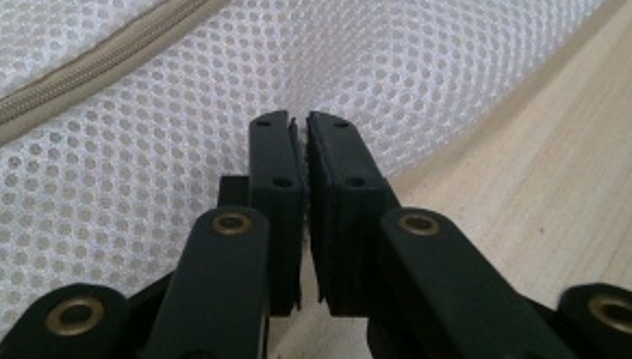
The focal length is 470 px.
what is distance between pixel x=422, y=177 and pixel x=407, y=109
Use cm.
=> 1.8 centimetres
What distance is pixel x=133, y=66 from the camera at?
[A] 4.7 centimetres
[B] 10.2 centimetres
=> [B]
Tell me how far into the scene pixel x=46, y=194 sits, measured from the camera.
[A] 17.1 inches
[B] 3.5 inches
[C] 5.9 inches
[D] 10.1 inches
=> [B]
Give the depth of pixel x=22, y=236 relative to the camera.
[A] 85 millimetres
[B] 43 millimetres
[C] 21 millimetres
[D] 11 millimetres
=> [A]
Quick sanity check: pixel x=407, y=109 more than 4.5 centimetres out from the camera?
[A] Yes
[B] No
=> [A]
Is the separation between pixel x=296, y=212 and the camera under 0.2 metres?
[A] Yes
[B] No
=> [A]
